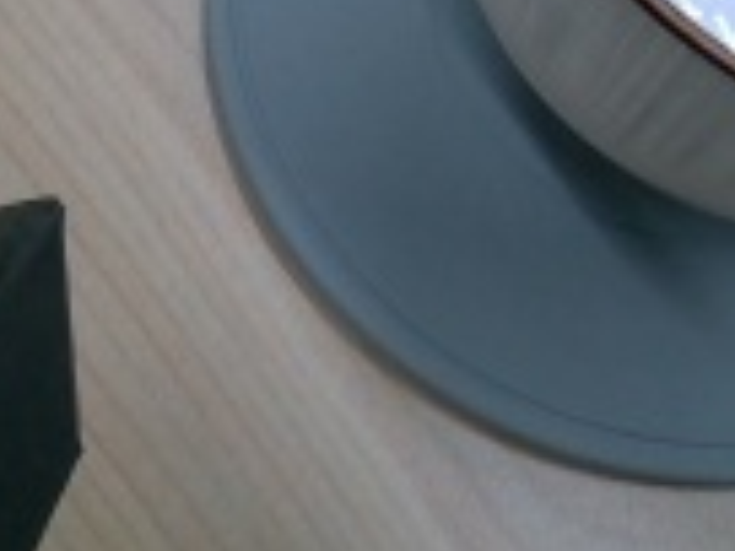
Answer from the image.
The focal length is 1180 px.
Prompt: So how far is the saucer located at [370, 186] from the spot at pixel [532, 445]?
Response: About 0.048 meters

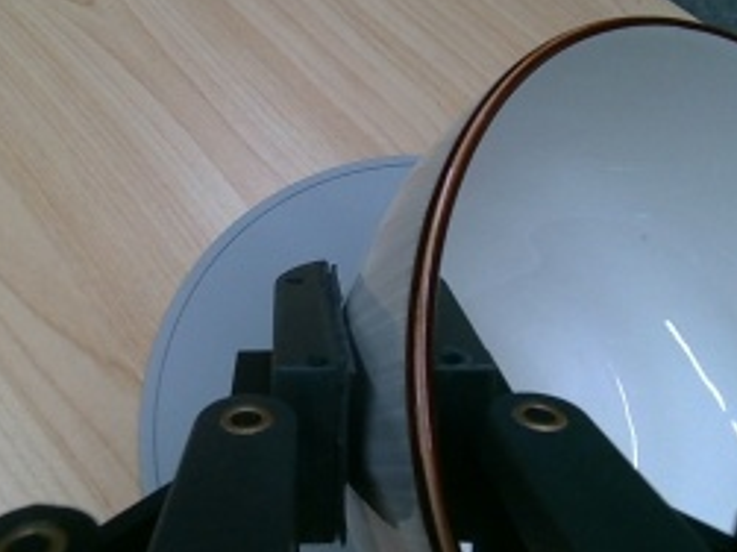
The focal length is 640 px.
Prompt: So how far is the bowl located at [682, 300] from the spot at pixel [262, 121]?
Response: About 0.134 meters

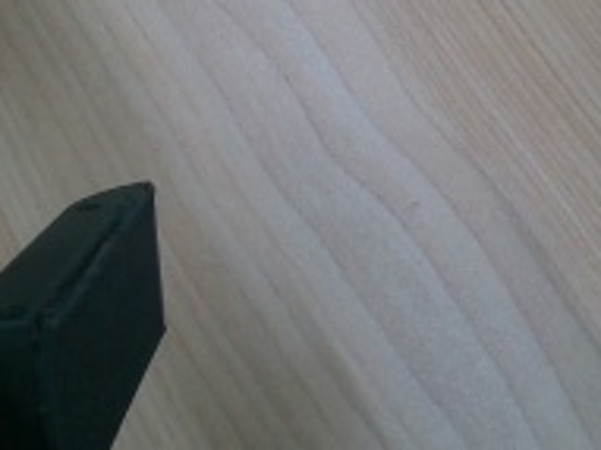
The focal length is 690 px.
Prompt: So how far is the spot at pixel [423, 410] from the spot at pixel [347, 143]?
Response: About 0.063 meters

